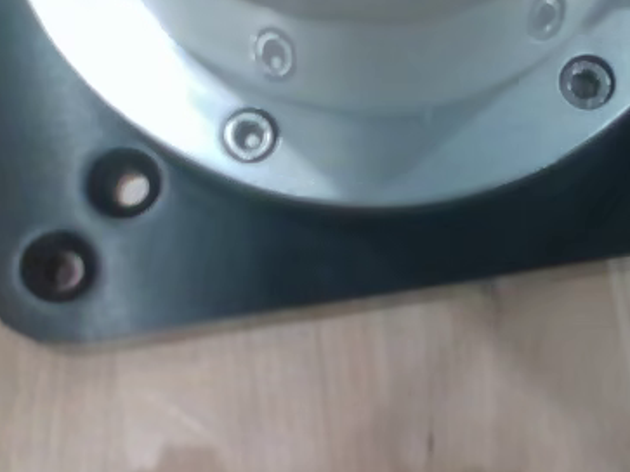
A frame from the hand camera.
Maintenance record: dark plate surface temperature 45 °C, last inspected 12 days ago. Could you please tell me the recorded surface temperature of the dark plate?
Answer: The recorded surface temperature of the dark plate is 45 °C.
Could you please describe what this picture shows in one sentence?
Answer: A shiny, round metal part fastened with bolts sits on a dark plate with rounded corners, which rests on a light wood-grain surface.
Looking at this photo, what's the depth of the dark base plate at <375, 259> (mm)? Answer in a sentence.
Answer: It's 174 millimeters away.
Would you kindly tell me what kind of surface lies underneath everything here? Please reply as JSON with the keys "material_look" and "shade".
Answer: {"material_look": "wood grain", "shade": "light"}
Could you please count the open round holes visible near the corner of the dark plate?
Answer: Two holes.
